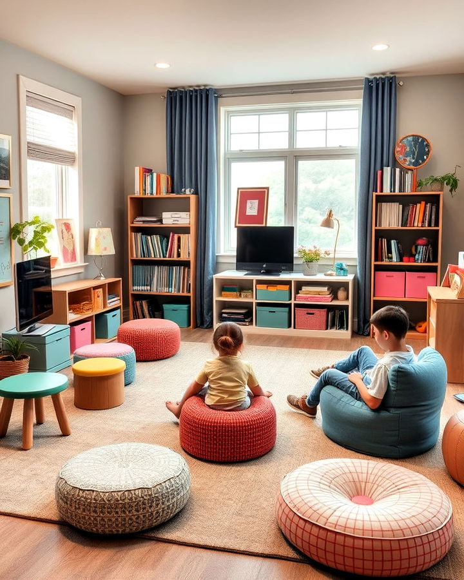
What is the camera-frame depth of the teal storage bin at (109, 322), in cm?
564.5
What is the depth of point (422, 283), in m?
5.746
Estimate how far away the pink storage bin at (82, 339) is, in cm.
517.2
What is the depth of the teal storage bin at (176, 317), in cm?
642.2
